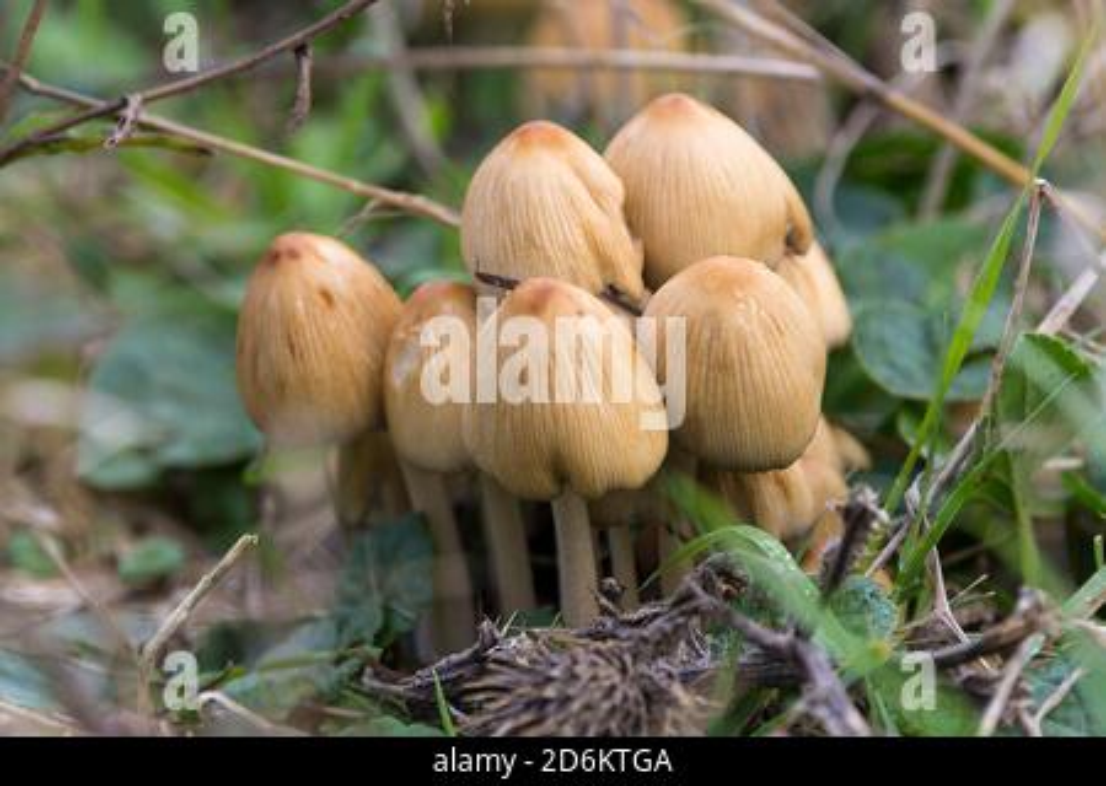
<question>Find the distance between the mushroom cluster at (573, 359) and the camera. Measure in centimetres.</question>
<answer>27.9 centimetres</answer>
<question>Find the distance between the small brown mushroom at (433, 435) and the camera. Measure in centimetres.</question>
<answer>30.3 centimetres</answer>
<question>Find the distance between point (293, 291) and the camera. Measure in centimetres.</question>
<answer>31.2 centimetres</answer>
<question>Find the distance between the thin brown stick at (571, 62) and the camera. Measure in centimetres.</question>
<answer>42.3 centimetres</answer>
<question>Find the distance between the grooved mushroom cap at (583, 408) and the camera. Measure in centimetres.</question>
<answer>27.8 centimetres</answer>
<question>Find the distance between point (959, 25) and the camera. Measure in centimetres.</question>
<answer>51.1 centimetres</answer>
